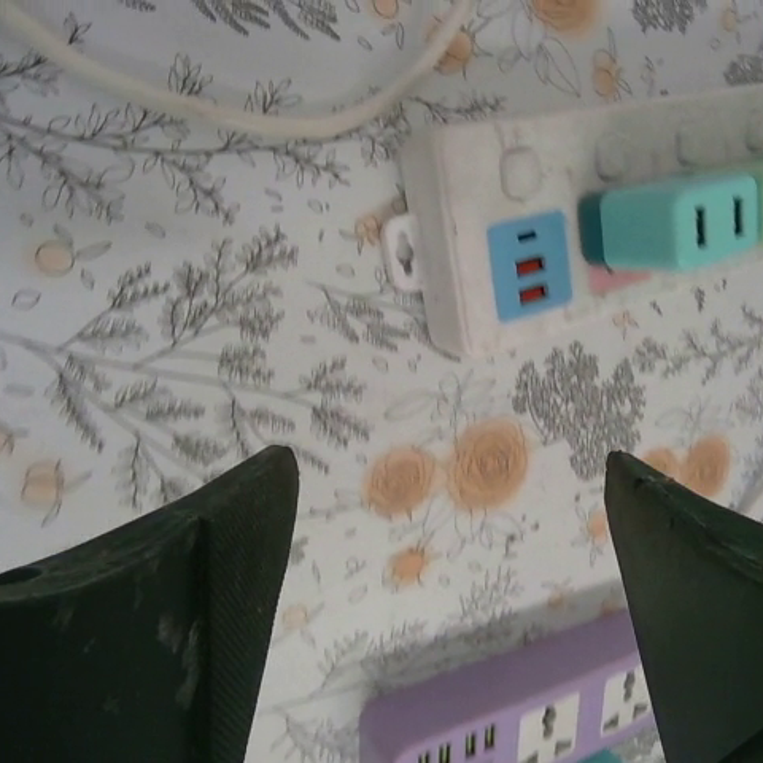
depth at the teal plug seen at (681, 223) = 18.9 centimetres
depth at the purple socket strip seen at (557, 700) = 27.6 centimetres
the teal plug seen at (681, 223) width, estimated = 2.9 centimetres
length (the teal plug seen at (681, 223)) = 5.7 centimetres
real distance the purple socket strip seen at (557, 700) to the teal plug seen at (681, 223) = 21.1 centimetres
